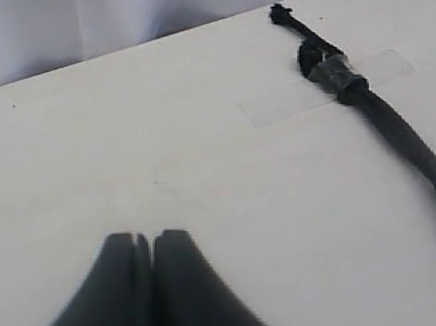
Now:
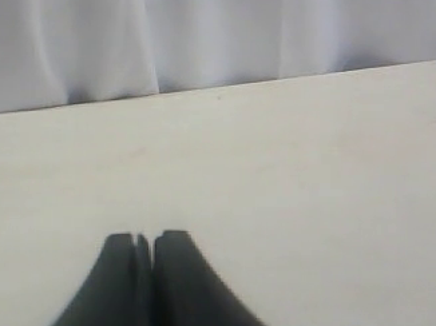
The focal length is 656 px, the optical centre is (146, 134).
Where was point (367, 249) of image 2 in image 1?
out of view
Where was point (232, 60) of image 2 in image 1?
[21, 49]
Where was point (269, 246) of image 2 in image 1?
out of view
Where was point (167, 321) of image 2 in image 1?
on the gripper
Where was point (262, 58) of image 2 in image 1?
[59, 39]
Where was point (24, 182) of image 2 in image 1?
out of view
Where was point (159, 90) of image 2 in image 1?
out of view
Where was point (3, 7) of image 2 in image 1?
out of view
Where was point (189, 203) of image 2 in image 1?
out of view
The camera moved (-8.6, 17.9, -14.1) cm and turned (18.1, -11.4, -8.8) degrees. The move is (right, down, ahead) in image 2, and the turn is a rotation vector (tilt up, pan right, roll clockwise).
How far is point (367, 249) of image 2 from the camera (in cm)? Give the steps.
Match in image 1: out of view, so can't triangulate
Depth by eye: about 44.7 cm
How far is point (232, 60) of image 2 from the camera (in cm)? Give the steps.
Match in image 1: (21, 49)
Lens distortion: small
Without the rotation = (21, 49) rotated by (-18.1, 11.4, 8.8) degrees = (151, 250)
Disparity in y = 250 - 60 = 190 px
Pixels from centre = 250 - 134 = 116 px
Depth = (focal length * move down - pixels from centre * move ahead) / disparity = (656 * 17.9 - 116 * (-14.1)) / 190 = (11742.4 - (-1635.6)) / 190 = 13378 / 190 = 70.4 cm
